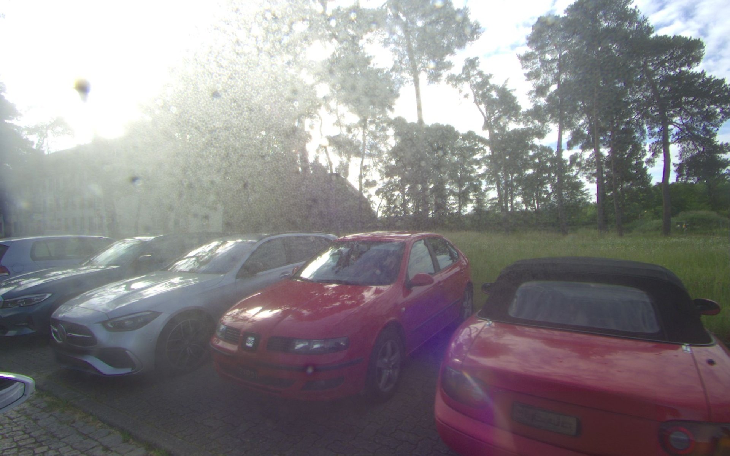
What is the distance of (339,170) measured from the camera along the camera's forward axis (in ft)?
45.9

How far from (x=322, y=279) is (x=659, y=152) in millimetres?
41196

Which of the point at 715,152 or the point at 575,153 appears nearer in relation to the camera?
the point at 715,152

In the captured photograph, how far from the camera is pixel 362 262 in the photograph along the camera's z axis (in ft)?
17.5

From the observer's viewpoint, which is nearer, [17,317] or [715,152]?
[17,317]

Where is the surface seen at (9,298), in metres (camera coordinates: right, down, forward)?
(-4.82, 0.83, 5.05)

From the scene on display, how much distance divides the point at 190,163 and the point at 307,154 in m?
3.92

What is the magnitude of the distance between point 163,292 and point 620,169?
51569mm

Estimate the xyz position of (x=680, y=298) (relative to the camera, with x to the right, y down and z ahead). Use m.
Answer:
(1.95, 0.38, 2.32)

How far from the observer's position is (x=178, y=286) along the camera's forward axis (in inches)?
168

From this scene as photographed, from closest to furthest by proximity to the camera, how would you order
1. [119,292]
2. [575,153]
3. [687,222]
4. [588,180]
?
[119,292]
[575,153]
[588,180]
[687,222]

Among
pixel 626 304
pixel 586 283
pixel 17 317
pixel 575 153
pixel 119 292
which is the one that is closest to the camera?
pixel 586 283

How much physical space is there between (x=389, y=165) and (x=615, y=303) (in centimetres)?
5186

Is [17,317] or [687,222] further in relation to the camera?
[687,222]

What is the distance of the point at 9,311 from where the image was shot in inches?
199

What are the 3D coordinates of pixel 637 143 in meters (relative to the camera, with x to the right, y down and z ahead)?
(29.06, -9.43, 39.82)

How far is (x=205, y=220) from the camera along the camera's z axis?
64853mm

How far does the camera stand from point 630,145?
40.7 meters

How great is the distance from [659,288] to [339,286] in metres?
2.54

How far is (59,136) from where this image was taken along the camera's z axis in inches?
836

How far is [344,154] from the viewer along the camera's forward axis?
1350cm

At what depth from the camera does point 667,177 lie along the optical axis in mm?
36015

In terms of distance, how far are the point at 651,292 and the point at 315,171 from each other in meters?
13.7
